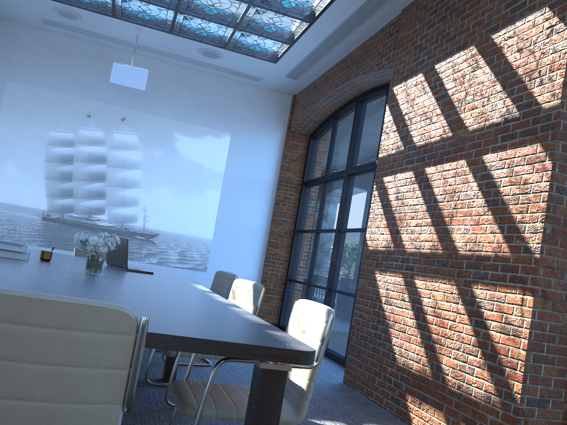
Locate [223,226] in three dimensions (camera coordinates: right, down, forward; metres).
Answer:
(-1.00, 0.24, 8.92)

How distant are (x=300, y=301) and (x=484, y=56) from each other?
2591 mm

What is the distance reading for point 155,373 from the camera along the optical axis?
14.8ft

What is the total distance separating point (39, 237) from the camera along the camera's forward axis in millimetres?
8061

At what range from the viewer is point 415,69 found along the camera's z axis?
208 inches

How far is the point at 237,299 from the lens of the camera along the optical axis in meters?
4.25

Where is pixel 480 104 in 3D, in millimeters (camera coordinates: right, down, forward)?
(1520, -832, 4178)

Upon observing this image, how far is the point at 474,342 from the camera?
12.1 feet

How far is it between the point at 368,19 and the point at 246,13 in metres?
1.47

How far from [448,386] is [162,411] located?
204 cm

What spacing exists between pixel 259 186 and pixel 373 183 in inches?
113

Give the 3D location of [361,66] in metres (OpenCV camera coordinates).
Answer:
(0.97, -1.81, 6.70)

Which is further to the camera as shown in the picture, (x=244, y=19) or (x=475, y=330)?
(x=244, y=19)

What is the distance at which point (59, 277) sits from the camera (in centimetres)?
303

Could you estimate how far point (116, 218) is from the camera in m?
8.41

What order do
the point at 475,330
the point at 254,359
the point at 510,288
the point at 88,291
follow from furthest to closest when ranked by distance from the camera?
the point at 475,330, the point at 510,288, the point at 88,291, the point at 254,359

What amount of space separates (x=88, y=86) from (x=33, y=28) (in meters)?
1.13

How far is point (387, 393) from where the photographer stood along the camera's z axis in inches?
182

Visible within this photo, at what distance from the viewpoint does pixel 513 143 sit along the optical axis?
373cm

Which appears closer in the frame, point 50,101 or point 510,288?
point 510,288

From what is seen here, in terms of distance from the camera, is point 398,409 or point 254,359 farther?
point 398,409

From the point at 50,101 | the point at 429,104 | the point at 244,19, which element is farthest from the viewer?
the point at 50,101

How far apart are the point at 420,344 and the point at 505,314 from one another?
98cm
